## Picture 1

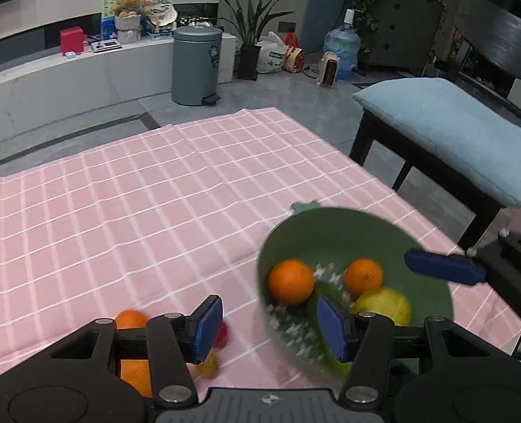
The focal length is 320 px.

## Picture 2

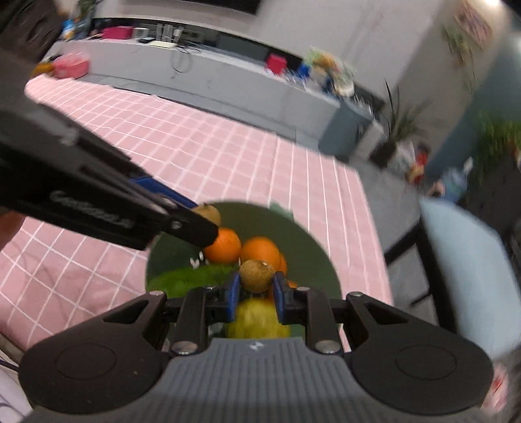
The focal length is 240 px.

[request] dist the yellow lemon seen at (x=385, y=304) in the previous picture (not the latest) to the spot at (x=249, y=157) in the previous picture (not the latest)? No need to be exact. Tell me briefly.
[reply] approx 13 inches
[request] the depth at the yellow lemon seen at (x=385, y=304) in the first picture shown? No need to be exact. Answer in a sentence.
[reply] It's 10 inches away.
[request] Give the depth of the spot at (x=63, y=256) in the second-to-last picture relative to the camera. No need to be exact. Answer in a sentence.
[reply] The spot at (x=63, y=256) in the second-to-last picture sits about 13 inches away.
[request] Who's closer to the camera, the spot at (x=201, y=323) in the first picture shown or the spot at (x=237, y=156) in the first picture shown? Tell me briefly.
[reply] The spot at (x=201, y=323) in the first picture shown.
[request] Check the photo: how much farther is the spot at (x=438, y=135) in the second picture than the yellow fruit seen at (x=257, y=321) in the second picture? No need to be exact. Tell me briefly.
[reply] Around 58 inches deeper.
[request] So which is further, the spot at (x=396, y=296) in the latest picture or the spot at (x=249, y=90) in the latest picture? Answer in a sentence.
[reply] The spot at (x=249, y=90) in the latest picture is the more distant one.
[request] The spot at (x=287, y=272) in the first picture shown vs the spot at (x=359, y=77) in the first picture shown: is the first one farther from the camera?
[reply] No.
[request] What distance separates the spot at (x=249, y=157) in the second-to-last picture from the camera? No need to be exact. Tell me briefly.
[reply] Approximately 20 inches.
